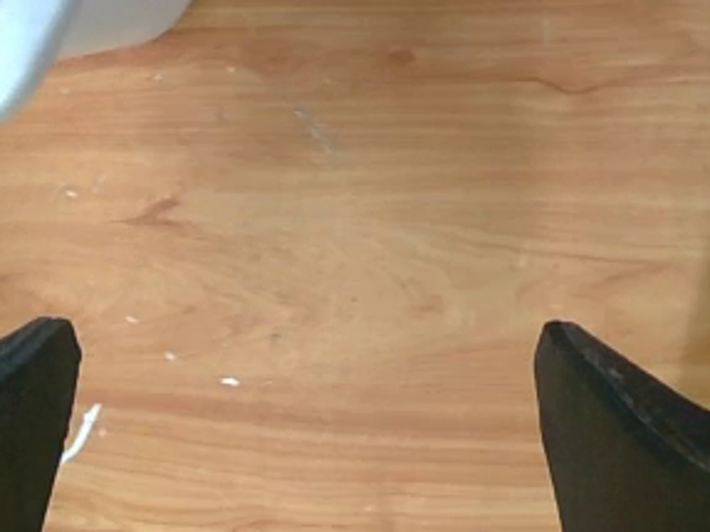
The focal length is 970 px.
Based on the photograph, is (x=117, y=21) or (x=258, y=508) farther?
(x=258, y=508)

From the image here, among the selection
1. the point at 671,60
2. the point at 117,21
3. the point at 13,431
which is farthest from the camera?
the point at 671,60

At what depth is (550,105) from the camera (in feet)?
1.091

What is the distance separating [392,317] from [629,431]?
0.837 feet

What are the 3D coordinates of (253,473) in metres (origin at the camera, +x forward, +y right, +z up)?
(0.383, -0.040, -0.081)

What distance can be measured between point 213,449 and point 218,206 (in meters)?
0.097

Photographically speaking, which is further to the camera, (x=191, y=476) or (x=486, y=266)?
(x=191, y=476)

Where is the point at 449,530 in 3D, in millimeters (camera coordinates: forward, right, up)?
(370, 36, -100)

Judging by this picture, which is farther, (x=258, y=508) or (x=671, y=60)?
(x=258, y=508)

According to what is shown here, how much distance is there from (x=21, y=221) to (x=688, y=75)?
0.258 m

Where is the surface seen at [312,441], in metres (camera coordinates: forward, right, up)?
(0.375, -0.016, -0.067)

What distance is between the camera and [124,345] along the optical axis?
38.4cm

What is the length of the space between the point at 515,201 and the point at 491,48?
2.15 inches

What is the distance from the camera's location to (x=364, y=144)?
0.349 metres

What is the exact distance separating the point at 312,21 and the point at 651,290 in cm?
15.3

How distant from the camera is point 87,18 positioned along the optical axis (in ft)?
0.851

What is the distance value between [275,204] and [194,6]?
0.079m

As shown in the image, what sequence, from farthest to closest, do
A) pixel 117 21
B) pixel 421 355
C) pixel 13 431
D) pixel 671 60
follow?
pixel 421 355 > pixel 671 60 > pixel 117 21 > pixel 13 431

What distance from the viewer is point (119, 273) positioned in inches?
14.90

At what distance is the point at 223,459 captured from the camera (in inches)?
15.13

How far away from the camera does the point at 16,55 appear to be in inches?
8.35

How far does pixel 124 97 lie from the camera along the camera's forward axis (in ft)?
1.195

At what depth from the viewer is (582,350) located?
130 mm
